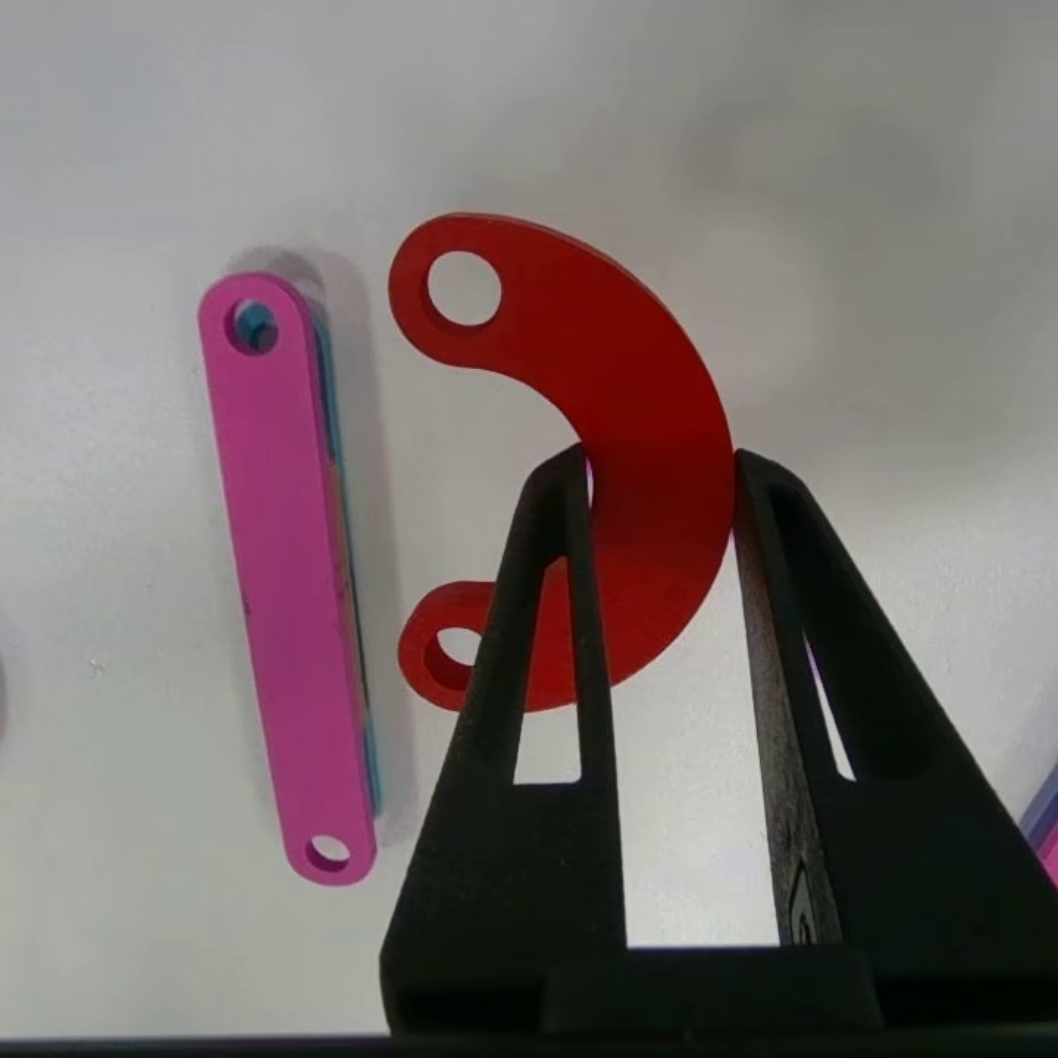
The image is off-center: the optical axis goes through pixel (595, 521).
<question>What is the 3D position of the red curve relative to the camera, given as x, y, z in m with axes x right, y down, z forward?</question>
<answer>(0.001, -0.010, 0.123)</answer>
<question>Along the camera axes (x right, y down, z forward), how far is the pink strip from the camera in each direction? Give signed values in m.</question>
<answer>(-0.058, 0.010, 0.180)</answer>
